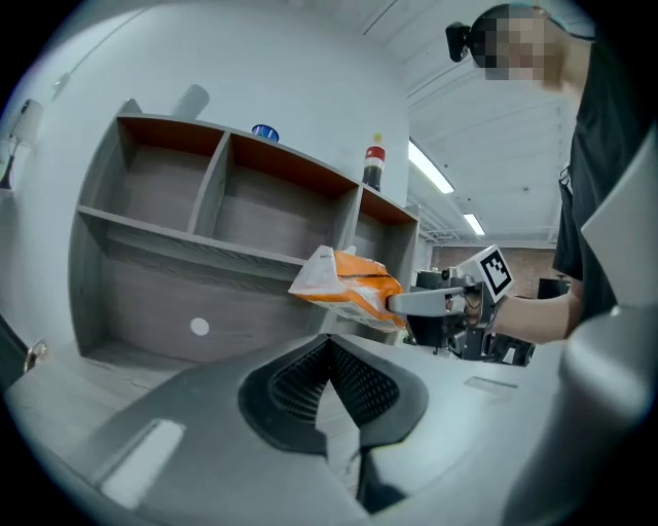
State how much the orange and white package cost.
Can't tell from the photo

Where along the depth axis is the point at (385, 287), counting from the camera? Tell me briefly.
It's 20.1 cm away.

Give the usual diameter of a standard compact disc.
About 12 centimetres

The pack at (350, 288) is it farther from camera than the point at (213, 293)? Yes or no?
No

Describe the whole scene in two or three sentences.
A wide-angle view from a gripper shows a wood-look shelving unit against a pale wall, with a bottle and a blue item on top. On the right, a person in dark clothing wearing a head-mounted device holds another gripper with a square black and white marker, next to an orange and white package. Ceiling lights and a brick-like wall are visible in the background.

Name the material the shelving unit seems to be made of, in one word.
Wood

What distance separates the point at (444, 266) from the camera? Tell me briefly.
Somewhere near 441.1 cm.

